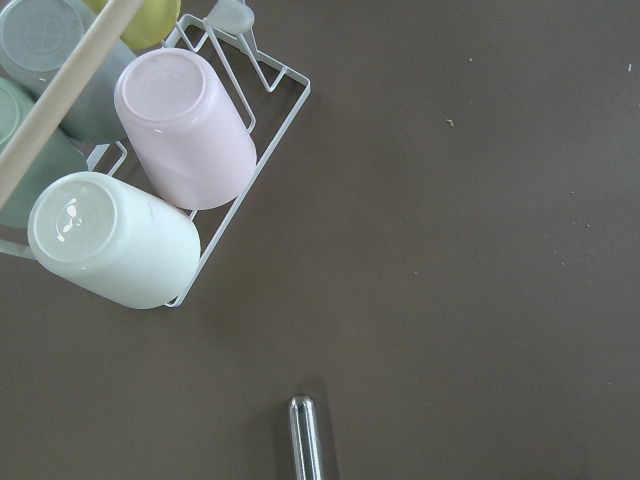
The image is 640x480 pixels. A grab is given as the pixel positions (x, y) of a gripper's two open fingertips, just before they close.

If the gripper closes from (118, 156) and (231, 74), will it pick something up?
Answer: Yes

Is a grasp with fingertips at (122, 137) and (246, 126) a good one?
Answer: Yes

